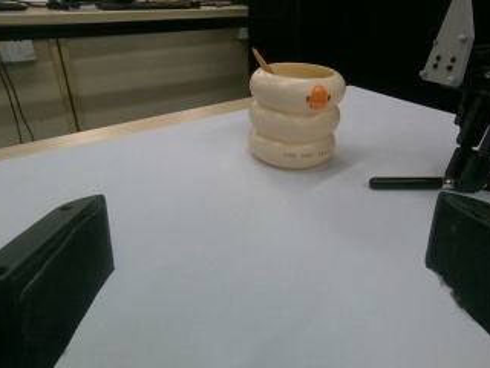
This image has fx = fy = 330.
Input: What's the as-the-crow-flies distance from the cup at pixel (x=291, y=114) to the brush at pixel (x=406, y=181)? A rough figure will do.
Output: 138 millimetres
